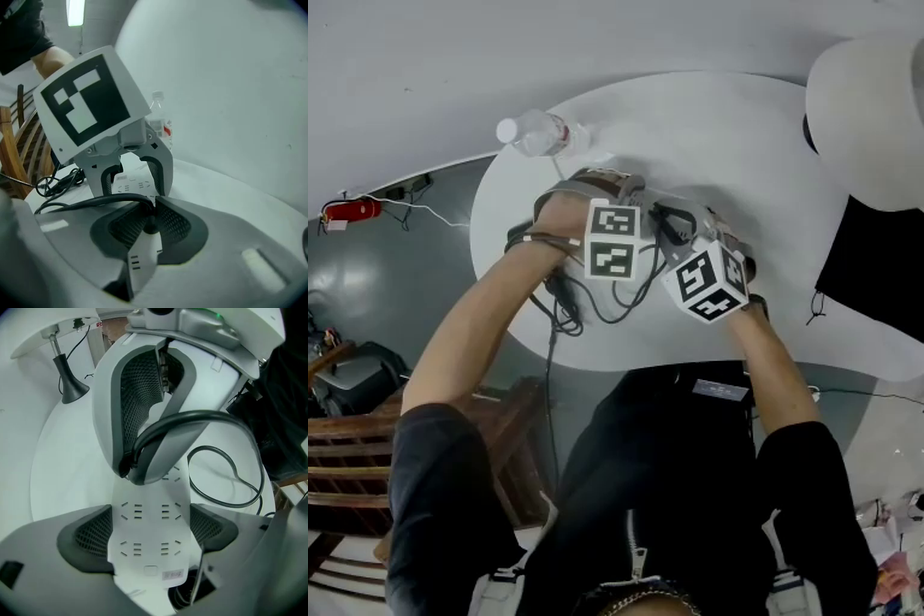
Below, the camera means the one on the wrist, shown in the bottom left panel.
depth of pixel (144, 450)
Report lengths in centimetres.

Approximately 6.3 centimeters.

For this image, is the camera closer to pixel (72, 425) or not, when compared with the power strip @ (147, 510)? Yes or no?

No.

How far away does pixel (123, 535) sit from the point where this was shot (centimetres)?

Roughly 7.7 centimeters.

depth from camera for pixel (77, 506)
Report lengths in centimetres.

It's about 10.0 centimeters away.

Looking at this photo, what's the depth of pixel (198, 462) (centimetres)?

Roughly 14.6 centimeters.

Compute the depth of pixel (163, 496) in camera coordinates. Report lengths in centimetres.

Maybe 9.7 centimeters.

